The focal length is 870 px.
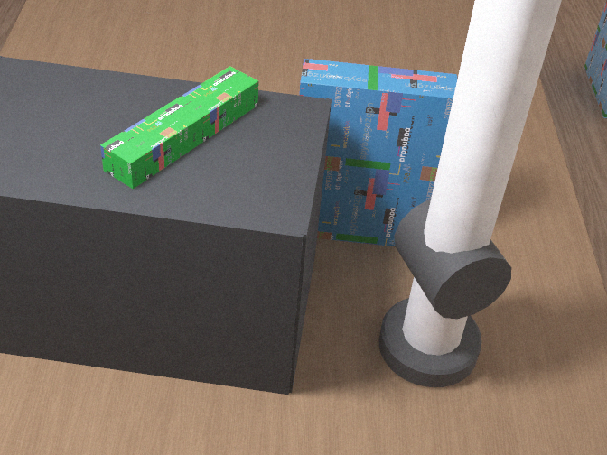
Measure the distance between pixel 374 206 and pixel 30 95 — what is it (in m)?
0.488

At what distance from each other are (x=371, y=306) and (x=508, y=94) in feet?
1.492

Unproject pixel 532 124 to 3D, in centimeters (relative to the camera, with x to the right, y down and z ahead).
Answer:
(40.5, -18.3, 154.1)

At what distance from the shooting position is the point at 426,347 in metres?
1.098

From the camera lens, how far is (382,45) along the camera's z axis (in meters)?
1.698

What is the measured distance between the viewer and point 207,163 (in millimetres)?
975

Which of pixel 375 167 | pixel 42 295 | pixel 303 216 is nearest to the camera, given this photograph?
pixel 303 216

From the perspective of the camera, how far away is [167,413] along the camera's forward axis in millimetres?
1058

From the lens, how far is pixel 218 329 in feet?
3.347

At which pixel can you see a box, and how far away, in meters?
(378, 144), 1.166 meters

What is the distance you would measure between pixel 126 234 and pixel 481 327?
522 millimetres

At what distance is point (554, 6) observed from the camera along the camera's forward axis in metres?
0.777

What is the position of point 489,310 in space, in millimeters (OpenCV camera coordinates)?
(259, 115, 1215)

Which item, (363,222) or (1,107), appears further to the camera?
(363,222)

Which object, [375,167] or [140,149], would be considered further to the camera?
[375,167]

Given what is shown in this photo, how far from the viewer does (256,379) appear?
1077mm

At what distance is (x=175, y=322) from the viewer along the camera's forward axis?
102.1cm

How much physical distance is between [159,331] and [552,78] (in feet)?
6.757
